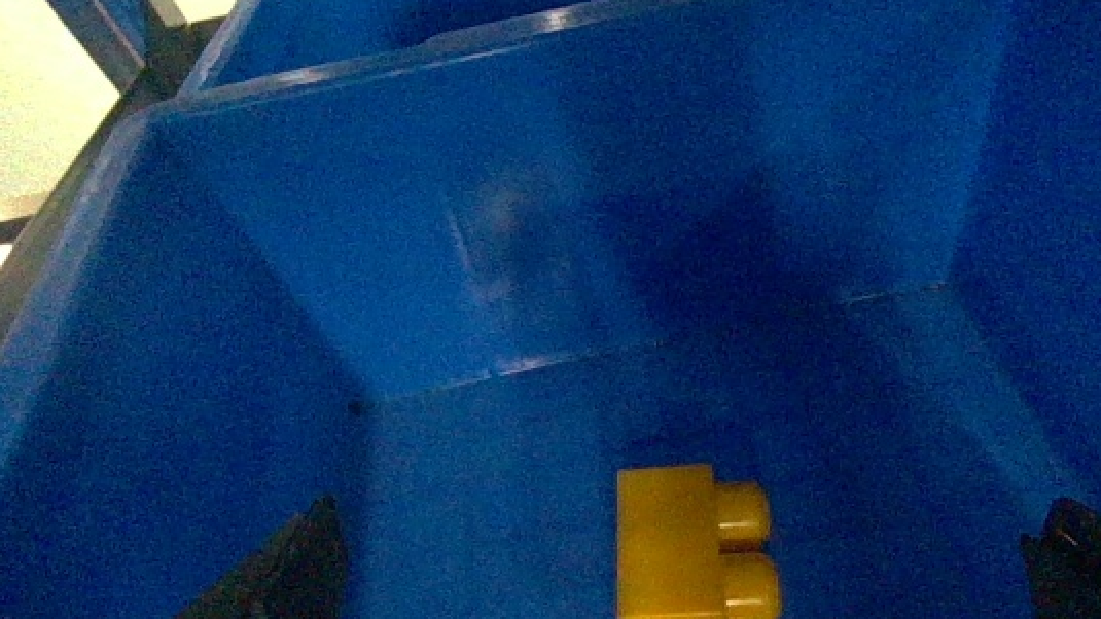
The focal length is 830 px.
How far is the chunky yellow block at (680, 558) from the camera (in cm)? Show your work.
Physical size ≈ 5.6 cm
Opposite edges: (618, 558), (768, 558)
Size in the image = 768 − 618 = 150 px
Distance from the camera = focal length × physical size / size in the image = 830 × 5.6 / 150 = 31.0 cm
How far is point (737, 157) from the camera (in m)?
0.352
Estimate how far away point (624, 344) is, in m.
0.418
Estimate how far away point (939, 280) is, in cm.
41.1
